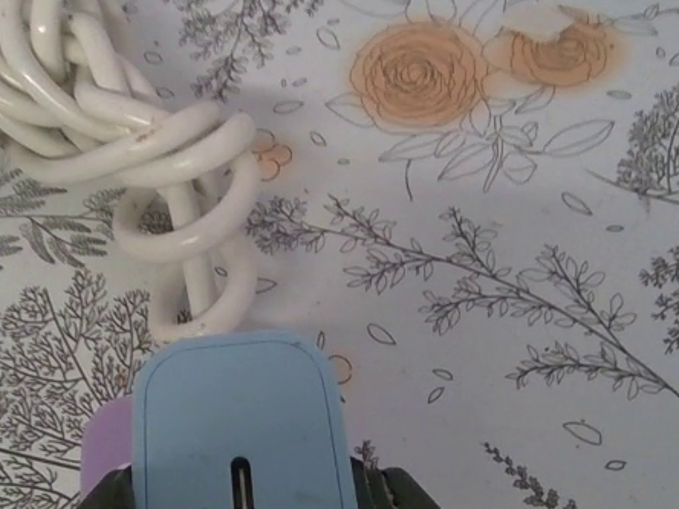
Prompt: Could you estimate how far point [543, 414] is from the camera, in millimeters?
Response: 161

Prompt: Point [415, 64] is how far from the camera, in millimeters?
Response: 203

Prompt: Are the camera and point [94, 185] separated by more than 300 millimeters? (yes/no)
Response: no

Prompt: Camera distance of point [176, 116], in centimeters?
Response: 15.0

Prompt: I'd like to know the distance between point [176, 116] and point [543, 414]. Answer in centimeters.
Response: 11.1

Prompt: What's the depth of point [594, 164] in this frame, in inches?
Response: 7.4

